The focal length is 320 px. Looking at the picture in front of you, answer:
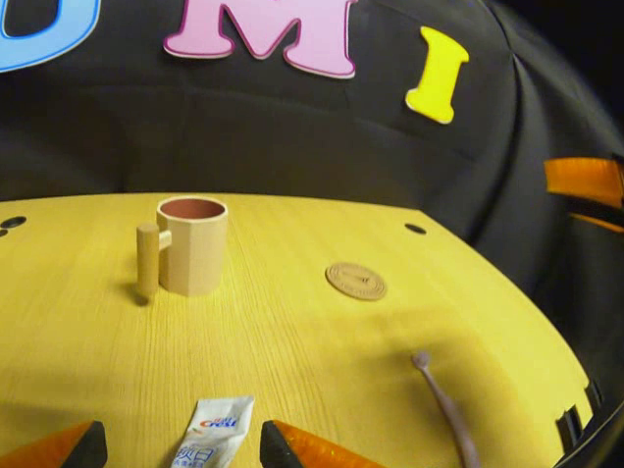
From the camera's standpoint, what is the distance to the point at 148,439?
14.6 cm

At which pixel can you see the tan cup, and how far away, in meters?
(191, 244), 0.290 meters

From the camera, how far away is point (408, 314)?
384mm

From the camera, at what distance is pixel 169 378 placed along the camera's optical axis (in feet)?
0.662

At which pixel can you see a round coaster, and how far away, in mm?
(356,281), 421 mm

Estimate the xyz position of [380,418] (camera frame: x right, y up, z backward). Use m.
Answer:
(0.075, -0.167, -0.225)

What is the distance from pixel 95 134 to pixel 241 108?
10.60 inches

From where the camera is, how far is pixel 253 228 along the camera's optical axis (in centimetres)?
49.7

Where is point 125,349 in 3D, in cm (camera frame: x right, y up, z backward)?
(-15.3, -11.0, -21.2)

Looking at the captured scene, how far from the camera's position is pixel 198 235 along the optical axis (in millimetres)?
290

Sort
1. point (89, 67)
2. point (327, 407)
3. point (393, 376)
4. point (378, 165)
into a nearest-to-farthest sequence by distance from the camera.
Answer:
point (327, 407) → point (393, 376) → point (89, 67) → point (378, 165)

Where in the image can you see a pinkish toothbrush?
(449, 415)

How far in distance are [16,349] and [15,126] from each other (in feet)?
1.616

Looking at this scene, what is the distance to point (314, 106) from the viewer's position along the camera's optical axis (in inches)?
22.19

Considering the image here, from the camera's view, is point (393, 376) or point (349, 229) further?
point (349, 229)

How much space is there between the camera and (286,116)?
0.560 meters

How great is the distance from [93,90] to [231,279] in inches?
17.15

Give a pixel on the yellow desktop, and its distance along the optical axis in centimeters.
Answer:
(31, 340), 17.7 centimeters

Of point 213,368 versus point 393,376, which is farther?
point 393,376

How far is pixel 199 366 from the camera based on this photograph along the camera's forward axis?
0.733ft

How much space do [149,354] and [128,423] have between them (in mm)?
76
